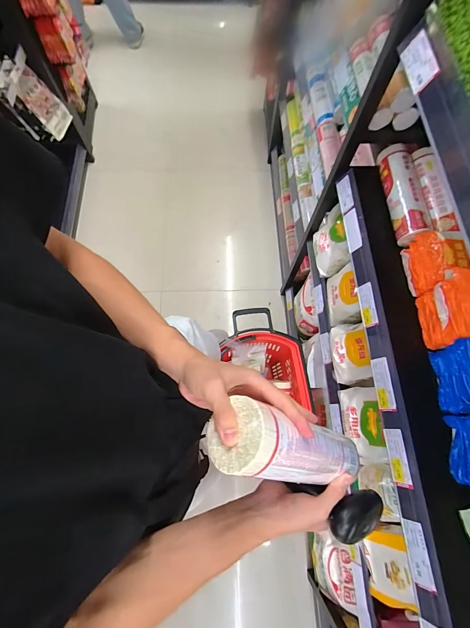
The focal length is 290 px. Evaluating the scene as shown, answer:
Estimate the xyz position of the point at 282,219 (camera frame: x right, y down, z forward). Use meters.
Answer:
(0.236, -0.468, 1.446)

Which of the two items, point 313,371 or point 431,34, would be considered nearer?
point 431,34

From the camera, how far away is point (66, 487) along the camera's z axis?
0.710ft

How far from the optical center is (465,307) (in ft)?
1.630

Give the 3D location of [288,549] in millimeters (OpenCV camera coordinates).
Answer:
(239, 1054, 1313)

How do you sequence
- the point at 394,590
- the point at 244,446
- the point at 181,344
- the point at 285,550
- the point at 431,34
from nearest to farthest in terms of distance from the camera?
1. the point at 244,446
2. the point at 181,344
3. the point at 431,34
4. the point at 394,590
5. the point at 285,550

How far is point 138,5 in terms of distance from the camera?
74.24 inches

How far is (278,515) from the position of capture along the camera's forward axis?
366 mm

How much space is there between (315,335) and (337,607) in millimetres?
847

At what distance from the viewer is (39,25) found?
3.648ft

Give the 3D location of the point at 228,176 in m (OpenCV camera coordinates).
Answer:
(-0.047, -0.937, 1.994)

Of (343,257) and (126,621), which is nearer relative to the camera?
(126,621)

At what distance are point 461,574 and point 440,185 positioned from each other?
2.720ft

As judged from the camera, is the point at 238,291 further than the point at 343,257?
Yes

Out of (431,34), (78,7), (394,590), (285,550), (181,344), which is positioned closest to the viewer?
(181,344)

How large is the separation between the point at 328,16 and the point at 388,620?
1.634 metres

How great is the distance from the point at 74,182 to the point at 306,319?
1.496 m

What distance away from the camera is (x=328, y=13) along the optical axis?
0.915 m

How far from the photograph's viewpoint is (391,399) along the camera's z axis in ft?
1.827

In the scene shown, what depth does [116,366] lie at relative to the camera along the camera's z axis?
263 millimetres

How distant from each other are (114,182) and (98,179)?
0.093 meters

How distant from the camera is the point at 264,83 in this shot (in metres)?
1.468

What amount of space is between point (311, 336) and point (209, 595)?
1.168m
